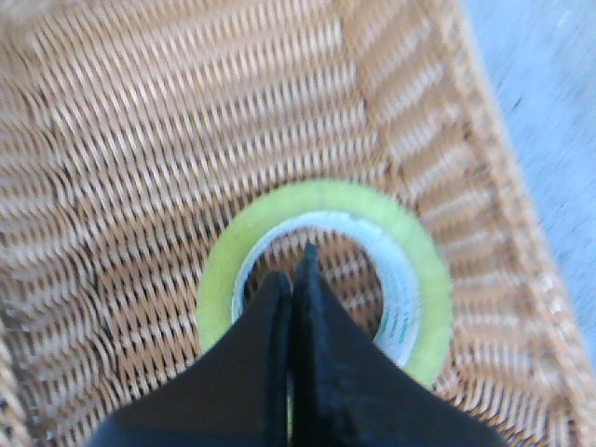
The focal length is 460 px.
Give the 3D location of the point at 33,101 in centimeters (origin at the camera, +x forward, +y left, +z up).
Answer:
(24.0, 13.8, 5.3)

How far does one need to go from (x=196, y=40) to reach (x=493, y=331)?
0.219m

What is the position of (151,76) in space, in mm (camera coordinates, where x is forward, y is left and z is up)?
(251, 81, 69)

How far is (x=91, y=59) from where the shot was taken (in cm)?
25.2

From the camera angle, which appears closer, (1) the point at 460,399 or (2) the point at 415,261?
(2) the point at 415,261

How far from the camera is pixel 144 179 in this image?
0.243 m

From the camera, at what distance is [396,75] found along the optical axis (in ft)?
0.797

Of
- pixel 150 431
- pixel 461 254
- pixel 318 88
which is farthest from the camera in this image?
pixel 318 88

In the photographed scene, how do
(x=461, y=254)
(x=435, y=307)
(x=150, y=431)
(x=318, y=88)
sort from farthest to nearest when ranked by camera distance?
(x=318, y=88), (x=461, y=254), (x=435, y=307), (x=150, y=431)

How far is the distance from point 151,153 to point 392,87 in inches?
5.27

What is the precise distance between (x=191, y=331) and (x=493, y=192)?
0.164 m

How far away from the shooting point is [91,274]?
23.6 centimetres

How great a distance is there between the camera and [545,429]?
8.32 inches

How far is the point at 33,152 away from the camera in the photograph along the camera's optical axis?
0.755ft

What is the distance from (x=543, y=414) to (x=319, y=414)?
190mm

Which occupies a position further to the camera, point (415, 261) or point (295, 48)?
point (295, 48)

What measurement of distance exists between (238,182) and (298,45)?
8.6 centimetres

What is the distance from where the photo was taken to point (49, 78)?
0.249 metres

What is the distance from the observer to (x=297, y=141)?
25.5 cm

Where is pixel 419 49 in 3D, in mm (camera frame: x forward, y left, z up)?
(229, -60, 76)

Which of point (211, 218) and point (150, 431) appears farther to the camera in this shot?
point (211, 218)

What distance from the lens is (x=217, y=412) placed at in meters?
0.057
